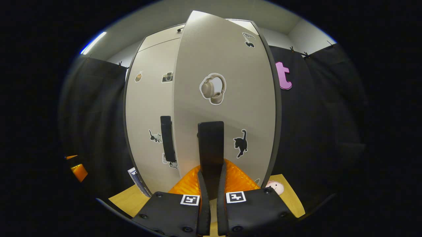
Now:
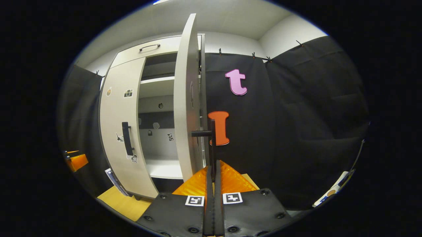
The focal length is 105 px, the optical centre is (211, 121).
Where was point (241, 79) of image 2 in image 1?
[285, 73]
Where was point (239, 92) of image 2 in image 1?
[285, 86]
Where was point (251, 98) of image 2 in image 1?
[295, 93]
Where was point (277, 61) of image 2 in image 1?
[315, 58]
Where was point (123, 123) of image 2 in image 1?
[162, 117]
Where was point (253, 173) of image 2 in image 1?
[289, 174]
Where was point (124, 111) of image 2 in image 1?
[162, 99]
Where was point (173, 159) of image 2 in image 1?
hidden
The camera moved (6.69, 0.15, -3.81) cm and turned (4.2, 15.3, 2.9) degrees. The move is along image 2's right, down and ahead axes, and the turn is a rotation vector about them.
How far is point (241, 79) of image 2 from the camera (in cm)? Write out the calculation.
Match in image 1: (285, 73)
Lens distortion: too large to triangulate
Depth by eye ≈ 44.2 cm
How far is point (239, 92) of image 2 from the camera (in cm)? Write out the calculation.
Match in image 1: (285, 86)
Lens distortion: too large to triangulate
Depth by eye ≈ 43.4 cm
